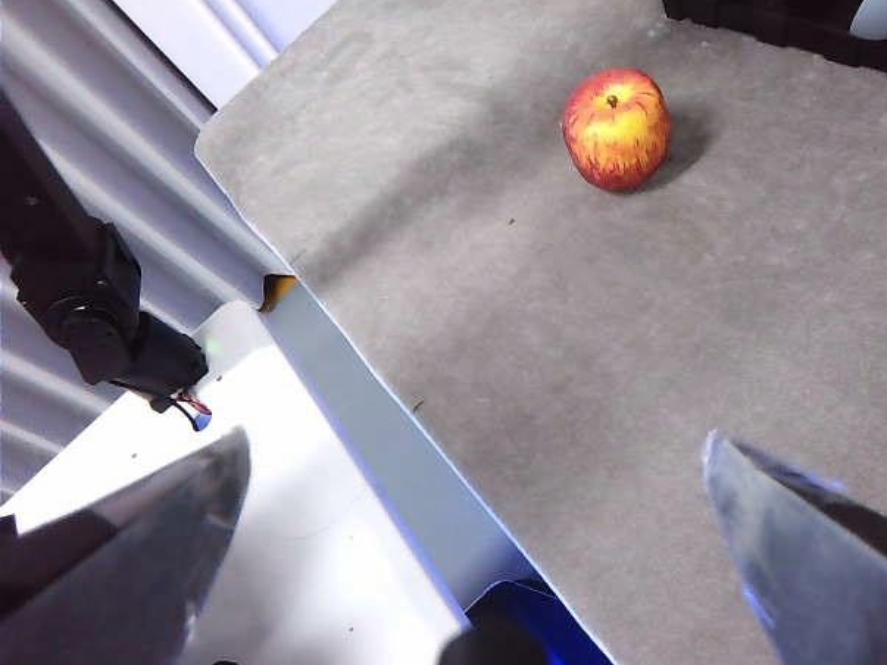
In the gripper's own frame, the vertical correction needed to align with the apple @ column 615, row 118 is 4 cm up.
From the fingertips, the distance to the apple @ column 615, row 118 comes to 34 cm.
